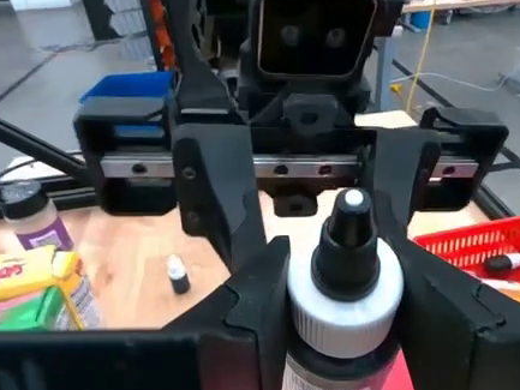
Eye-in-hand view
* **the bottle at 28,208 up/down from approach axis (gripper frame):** 112 mm down
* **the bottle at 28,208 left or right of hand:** Left
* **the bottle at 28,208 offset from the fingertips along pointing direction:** 277 mm
